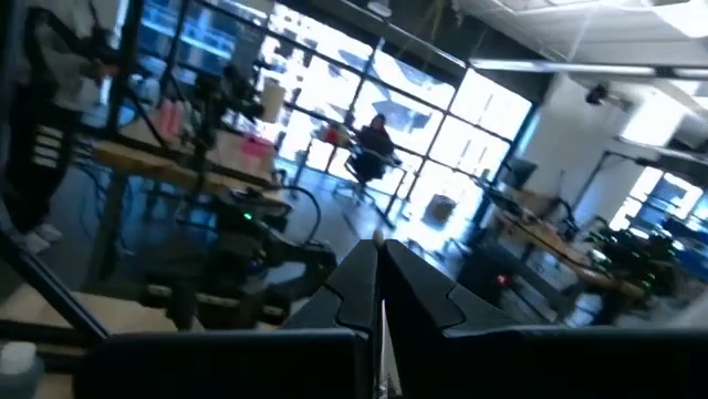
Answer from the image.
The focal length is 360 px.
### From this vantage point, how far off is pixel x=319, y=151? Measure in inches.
163.3 in

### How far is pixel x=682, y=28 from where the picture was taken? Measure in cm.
284.3 cm

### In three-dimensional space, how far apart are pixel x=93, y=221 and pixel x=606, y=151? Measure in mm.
5105 mm

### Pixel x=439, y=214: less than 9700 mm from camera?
yep

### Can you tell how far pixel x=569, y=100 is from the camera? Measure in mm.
4481 mm

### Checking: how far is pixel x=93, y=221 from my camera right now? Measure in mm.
1968 mm

